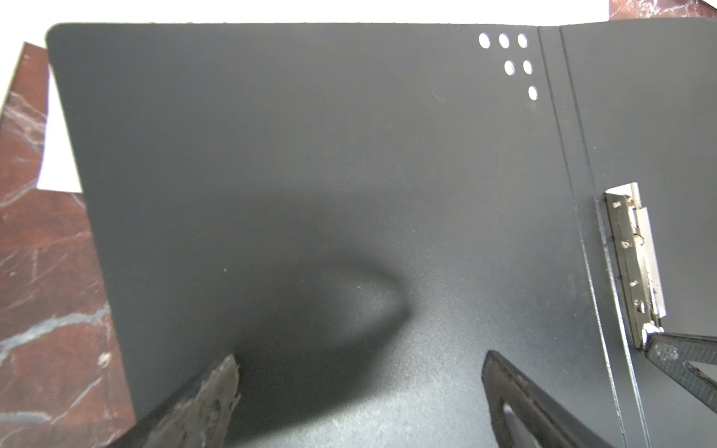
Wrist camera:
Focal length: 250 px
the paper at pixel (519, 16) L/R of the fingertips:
right
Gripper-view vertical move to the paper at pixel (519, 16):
up
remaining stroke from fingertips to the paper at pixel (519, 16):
5 inches
